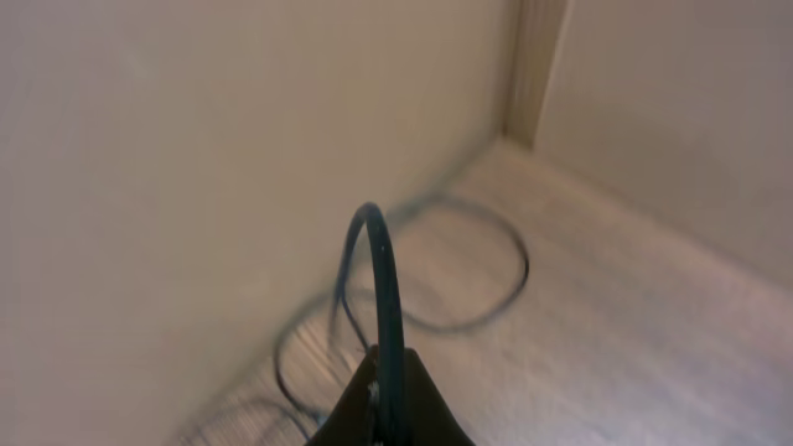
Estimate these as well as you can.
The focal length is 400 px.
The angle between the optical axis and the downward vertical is 36 deg.
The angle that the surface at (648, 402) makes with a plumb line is 90 deg.
